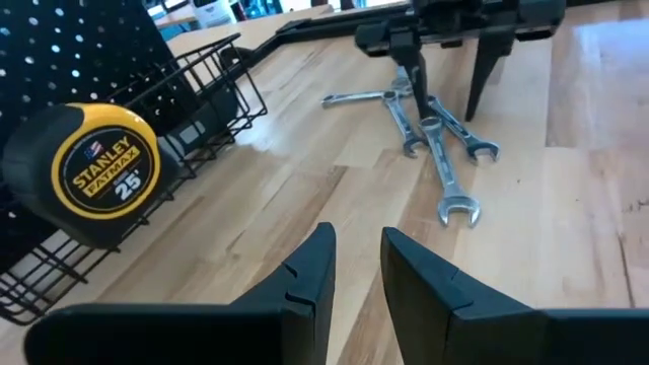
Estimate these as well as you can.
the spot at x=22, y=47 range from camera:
11.8 inches.
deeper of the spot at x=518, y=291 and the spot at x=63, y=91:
The spot at x=63, y=91.
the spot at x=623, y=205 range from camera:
8.2 inches.
